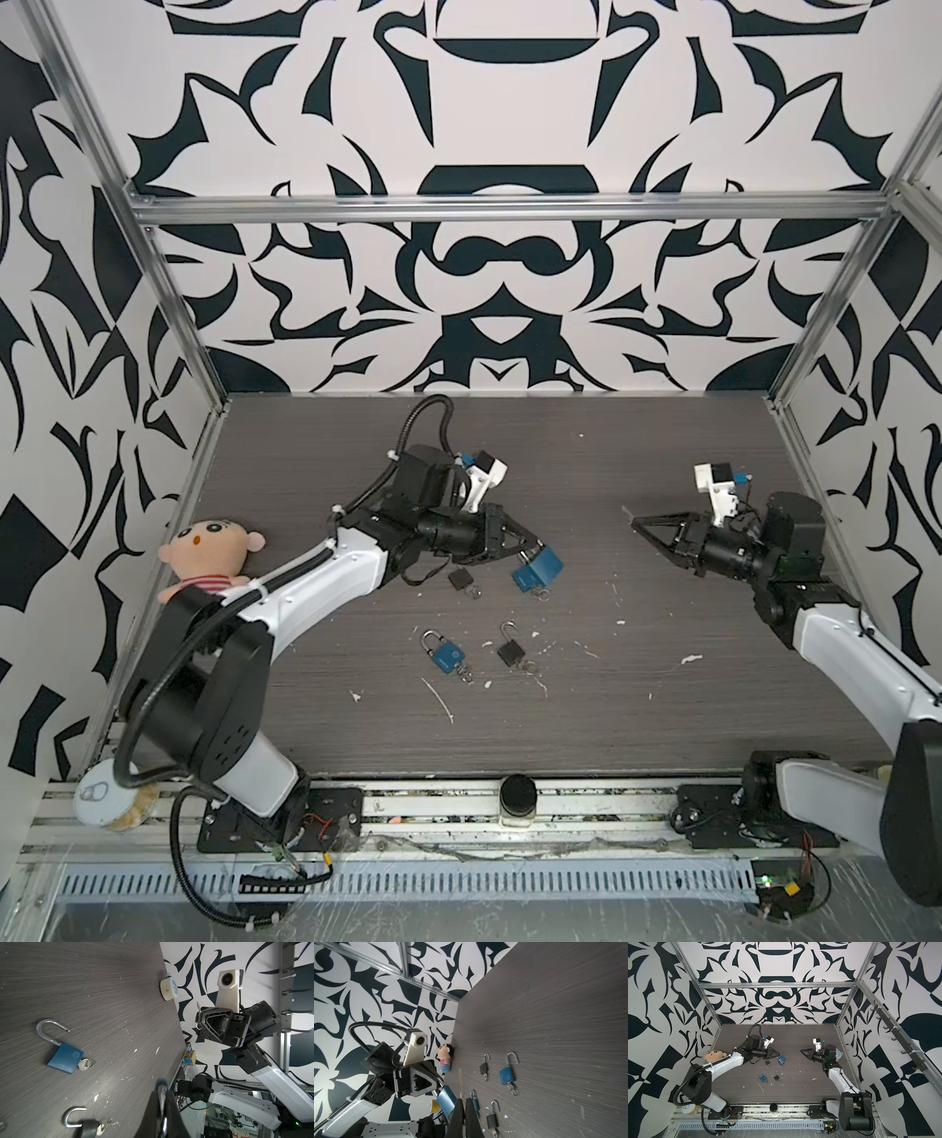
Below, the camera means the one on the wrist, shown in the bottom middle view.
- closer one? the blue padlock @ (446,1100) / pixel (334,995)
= blue padlock @ (446,1100)
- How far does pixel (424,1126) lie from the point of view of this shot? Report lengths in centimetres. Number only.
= 49.4
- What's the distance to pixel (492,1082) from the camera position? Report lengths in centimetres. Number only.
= 34.6
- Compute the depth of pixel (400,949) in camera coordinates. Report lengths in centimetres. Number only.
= 54.9
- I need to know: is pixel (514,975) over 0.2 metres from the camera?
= Yep.
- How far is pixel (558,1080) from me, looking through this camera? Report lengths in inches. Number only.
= 7.7
